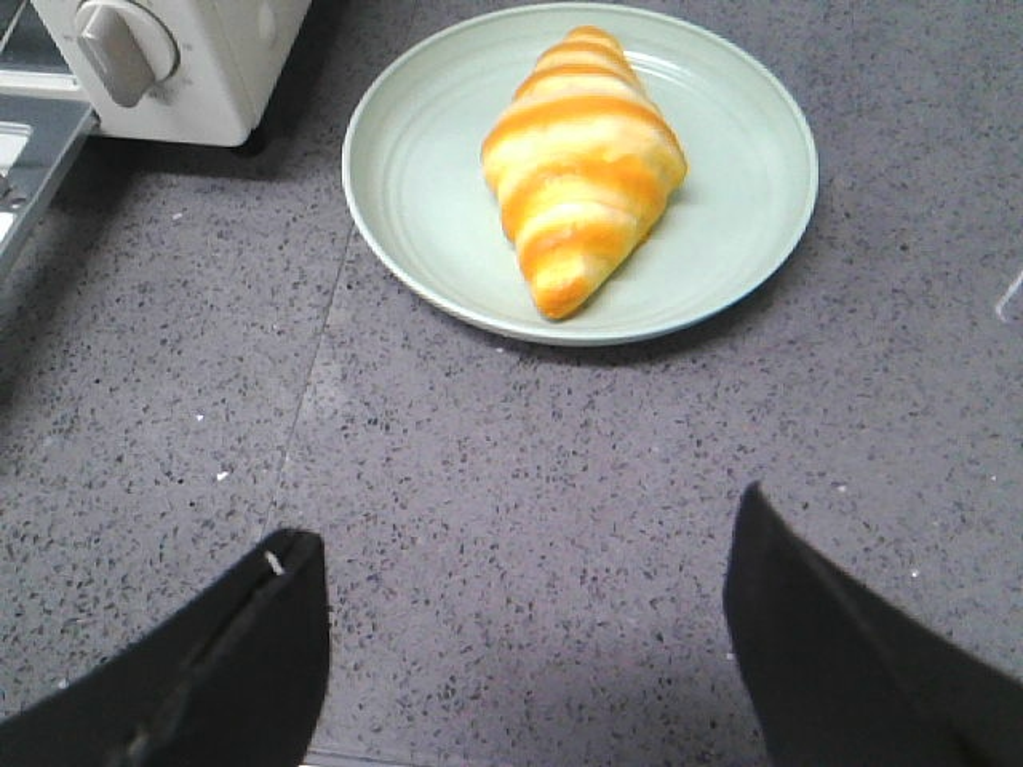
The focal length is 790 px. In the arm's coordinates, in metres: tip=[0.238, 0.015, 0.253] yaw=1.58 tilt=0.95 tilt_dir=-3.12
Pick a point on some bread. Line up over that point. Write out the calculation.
Bread: pixel (584, 160)
Spot straight below the gripper: (542, 740)
Gap right in the image ≈ 0.024 m
Gap up in the image ≈ 0.194 m
Image right, in the arm's axes = (cos(yaw), sin(yaw)) = (cos(1.58), sin(1.58)) = (-0.009, 1.000)
Image up, in the arm's axes = (-sin(yaw), cos(yaw)) = (-1.000, -0.009)
Move = gap right · image right + gap up · image up = 0.024 · (-0.009, 1.000) + 0.194 · (-1.000, -0.009) = (-0.194, 0.022) m
New position = tip + move = (0.238, 0.015) + (-0.194, 0.022) = (0.044, 0.037) m
Length of the move = √((-0.194)² + 0.022²) = 0.195 m
Lined up before the move (within 0.02 m)? 0.195 ≥ 0.02, so no
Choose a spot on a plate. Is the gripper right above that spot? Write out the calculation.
Plate: pixel (421, 200)
Spot straight below the gripper: (542, 740)
Gap right in the image ≈ -0.045 m
Gap up in the image ≈ 0.215 m
Image right, in the arm's axes = (cos(yaw), sin(yaw)) = (cos(1.58), sin(1.58)) = (-0.009, 1.000)
Image up, in the arm's axes = (-sin(yaw), cos(yaw)) = (-1.000, -0.009)
Move = gap right · image right + gap up · image up = -0.045 · (-0.009, 1.000) + 0.215 · (-1.000, -0.009) = (-0.215, -0.047) m
New position = tip + move = (0.238, 0.015) + (-0.215, -0.047) = (0.023, -0.032) m
Length of the move = √((-0.215)² + (-0.047)²) = 0.220 m
Lined up (within 0.02 m)? 0.220 ≥ 0.02, so no
